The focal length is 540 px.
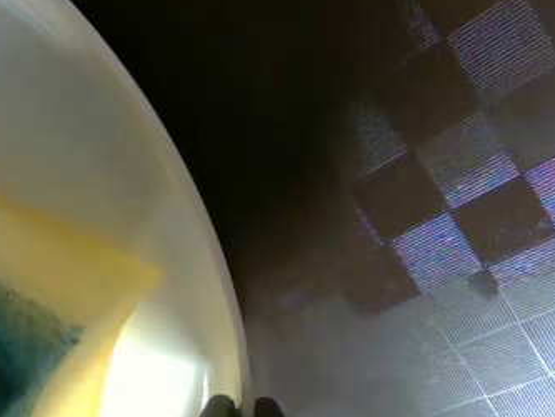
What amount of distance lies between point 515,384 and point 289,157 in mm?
61

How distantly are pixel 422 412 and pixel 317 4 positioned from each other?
0.081 m

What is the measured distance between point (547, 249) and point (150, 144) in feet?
0.237

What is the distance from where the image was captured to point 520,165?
91mm

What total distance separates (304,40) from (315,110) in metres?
0.012

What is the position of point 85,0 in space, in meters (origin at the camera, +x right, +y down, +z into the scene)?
(-0.034, -0.037, 0.096)

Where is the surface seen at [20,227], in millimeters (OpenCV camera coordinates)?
(-49, 4, 99)

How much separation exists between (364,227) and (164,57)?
47 millimetres

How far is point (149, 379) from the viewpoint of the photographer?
109mm

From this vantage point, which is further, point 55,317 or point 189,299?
point 189,299

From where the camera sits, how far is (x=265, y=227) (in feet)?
0.340

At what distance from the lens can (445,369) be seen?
4.19 inches

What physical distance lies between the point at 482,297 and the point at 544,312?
11 millimetres

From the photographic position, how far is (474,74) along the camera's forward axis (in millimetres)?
88

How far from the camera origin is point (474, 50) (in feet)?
0.284

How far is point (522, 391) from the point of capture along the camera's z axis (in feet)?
0.343

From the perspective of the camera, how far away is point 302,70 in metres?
0.093

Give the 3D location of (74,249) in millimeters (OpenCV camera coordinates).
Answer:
(-39, 8, 100)

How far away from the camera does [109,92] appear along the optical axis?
0.098 meters

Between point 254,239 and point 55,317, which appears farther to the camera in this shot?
point 254,239
